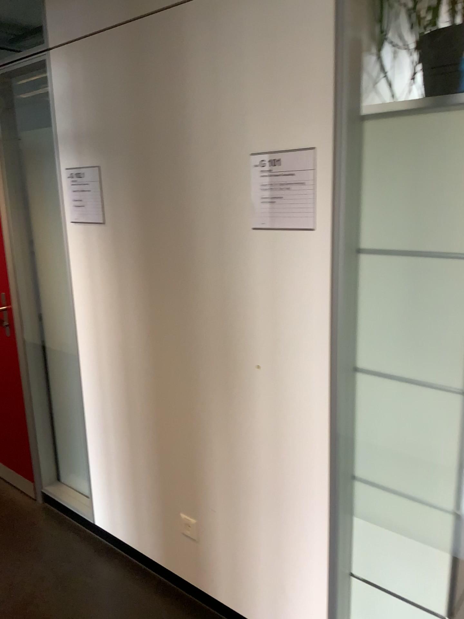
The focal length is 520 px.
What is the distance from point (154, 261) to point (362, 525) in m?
1.11

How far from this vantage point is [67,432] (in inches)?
106

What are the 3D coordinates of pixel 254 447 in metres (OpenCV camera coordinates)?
(0.07, 0.47, 1.69)

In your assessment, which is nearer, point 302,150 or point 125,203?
point 302,150

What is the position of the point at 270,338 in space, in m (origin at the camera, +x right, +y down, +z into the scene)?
(0.12, 0.11, 1.56)

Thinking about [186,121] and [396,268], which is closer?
[396,268]

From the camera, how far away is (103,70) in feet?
6.03

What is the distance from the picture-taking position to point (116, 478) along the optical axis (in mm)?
2279

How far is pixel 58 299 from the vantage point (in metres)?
2.49

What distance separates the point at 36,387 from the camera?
8.74 ft

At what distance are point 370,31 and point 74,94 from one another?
3.72ft

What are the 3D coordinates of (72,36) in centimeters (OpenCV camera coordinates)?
(-59, -99, 191)

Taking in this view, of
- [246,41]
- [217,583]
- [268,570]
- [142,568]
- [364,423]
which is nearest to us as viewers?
[246,41]

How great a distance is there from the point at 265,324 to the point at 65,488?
1.77 meters

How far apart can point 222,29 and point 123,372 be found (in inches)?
51.1

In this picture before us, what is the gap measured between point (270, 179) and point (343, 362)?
0.55 metres

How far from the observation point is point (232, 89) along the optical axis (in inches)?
58.5

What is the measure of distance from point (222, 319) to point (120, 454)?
3.02 feet

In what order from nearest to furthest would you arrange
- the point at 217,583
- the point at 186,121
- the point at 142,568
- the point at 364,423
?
the point at 364,423 < the point at 186,121 < the point at 217,583 < the point at 142,568

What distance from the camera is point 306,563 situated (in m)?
1.62

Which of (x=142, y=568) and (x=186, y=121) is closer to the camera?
(x=186, y=121)

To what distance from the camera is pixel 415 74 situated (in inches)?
63.6

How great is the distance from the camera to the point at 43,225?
243 centimetres
